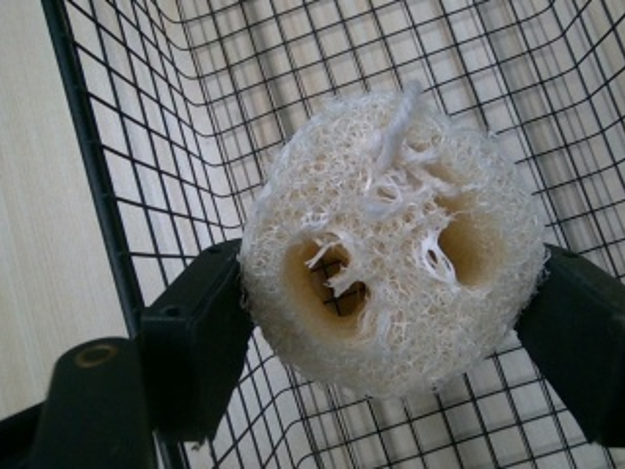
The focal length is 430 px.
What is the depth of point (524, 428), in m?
0.157
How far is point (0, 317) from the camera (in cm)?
17.9
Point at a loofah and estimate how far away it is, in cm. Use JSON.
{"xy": [393, 251], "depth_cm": 7.2}
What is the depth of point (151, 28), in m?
0.181
